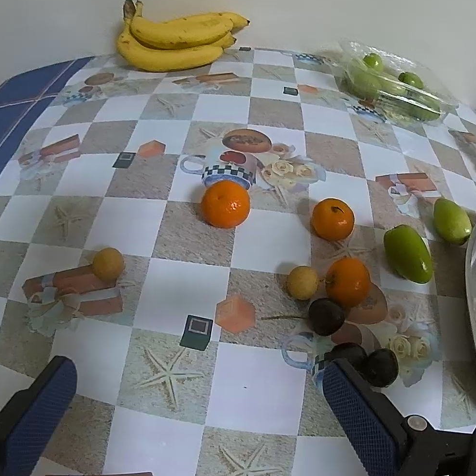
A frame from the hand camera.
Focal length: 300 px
[request] Can you tell how far the small yellow fruit at pixel (303,281) is from the camera, in meters? Digits only.
[reply] 0.206
[request] I'm curious how wide the small yellow fruit at pixel (303,281) is. Report lengths in meters. Digits only.
[reply] 0.024
[request] How far is the oblong green fruit at pixel (408,255) from me, looking through this camera, in meters? Digits only.
[reply] 0.197
